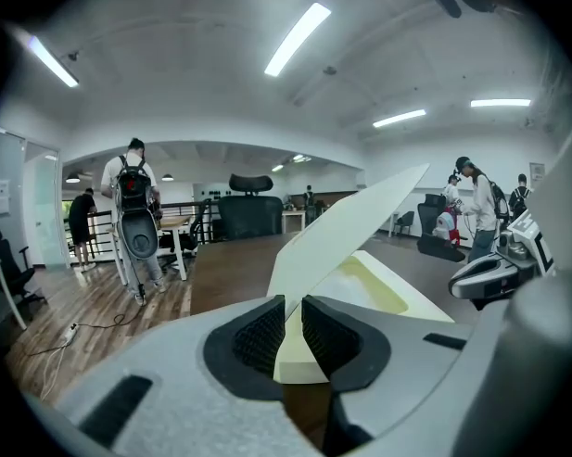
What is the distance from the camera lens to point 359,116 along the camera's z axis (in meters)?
2.786

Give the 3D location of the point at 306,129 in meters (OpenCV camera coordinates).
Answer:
(0.475, -2.394, 2.925)

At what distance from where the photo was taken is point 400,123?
2.388 m

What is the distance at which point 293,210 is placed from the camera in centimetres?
291.6

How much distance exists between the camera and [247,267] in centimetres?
43.5

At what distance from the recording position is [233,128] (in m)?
2.284

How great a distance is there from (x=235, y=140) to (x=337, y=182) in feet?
12.979

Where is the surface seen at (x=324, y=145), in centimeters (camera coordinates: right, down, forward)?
(96.5, -215.3, 320.3)

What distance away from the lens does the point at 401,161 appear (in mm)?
2983

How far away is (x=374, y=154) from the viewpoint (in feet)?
11.897

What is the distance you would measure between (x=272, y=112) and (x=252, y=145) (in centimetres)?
93.2

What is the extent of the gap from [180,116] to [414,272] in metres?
3.539

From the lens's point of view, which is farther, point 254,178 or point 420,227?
point 420,227

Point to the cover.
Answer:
[351,235]

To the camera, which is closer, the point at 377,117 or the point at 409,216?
the point at 377,117

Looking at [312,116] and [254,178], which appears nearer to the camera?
[254,178]

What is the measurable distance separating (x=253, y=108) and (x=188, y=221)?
8.374 feet

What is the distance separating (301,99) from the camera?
2.451m
